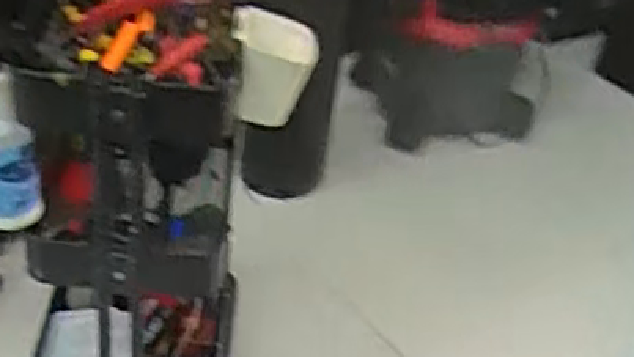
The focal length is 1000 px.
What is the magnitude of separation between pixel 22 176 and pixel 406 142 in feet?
4.691

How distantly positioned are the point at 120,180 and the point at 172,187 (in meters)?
0.102

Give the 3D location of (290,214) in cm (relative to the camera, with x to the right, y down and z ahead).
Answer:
(-6.5, 8.8, 243.1)

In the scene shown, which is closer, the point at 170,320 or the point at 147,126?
the point at 147,126

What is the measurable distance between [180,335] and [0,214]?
449 millimetres

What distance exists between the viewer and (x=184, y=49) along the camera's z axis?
4.720ft

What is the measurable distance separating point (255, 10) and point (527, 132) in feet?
4.781

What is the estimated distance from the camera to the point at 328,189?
94.11 inches

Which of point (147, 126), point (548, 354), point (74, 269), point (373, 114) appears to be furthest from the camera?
point (373, 114)

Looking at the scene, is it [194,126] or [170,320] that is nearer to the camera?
[194,126]

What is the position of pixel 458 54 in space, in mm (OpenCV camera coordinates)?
(354, -312, 2583)

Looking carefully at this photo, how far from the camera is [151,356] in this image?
1701 millimetres

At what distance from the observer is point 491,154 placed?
2.551 metres

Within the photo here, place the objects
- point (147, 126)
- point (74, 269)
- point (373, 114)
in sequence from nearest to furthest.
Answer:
1. point (147, 126)
2. point (74, 269)
3. point (373, 114)

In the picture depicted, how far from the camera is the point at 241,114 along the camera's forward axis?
4.785 ft

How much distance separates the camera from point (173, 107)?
52.44 inches

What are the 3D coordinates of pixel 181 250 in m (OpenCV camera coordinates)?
(-0.206, 0.110, 1.514)

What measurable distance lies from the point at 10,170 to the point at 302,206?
3.590 ft

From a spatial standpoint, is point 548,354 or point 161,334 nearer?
point 161,334

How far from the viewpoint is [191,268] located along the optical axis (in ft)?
4.864

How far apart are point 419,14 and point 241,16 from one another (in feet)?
3.566

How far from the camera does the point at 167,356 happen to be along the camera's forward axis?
1713mm

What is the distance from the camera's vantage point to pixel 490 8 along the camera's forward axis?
2471 mm
